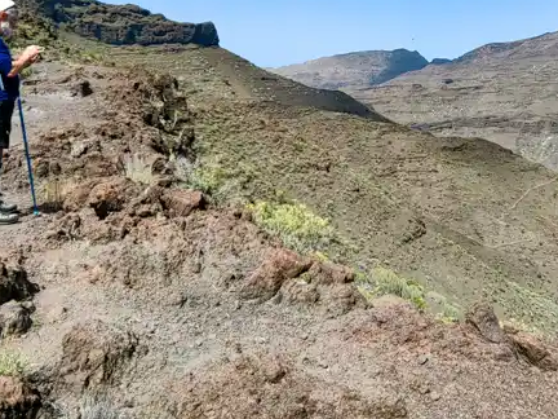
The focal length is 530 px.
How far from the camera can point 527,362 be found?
3.95m

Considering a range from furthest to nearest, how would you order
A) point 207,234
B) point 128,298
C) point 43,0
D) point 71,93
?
point 43,0, point 71,93, point 207,234, point 128,298

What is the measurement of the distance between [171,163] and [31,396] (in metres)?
5.68

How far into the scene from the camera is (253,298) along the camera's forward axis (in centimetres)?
474

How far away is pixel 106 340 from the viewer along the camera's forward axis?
12.2 feet

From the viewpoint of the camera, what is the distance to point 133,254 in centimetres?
492

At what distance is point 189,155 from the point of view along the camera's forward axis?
36.4 ft

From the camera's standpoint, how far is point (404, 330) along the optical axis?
4.16m

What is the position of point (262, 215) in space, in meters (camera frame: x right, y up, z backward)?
(-0.23, -0.04, -8.40)

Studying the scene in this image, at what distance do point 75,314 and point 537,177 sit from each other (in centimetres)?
2273

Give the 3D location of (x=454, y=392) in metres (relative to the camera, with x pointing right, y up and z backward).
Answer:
(1.15, -1.16, -3.55)

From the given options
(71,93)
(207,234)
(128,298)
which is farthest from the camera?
(71,93)

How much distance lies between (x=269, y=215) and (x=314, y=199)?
17.8 feet

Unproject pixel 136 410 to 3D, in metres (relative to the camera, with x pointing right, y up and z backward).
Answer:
(-0.82, -1.14, -3.37)

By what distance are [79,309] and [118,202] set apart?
1870mm

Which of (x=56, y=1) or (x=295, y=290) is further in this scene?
(x=56, y=1)

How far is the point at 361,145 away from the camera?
22593 mm

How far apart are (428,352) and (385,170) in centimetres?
1794

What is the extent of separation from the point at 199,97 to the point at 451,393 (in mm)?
20522

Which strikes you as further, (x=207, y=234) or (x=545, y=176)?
(x=545, y=176)

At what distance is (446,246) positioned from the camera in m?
13.7

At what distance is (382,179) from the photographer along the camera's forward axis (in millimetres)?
20706

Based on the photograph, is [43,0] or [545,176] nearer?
[545,176]
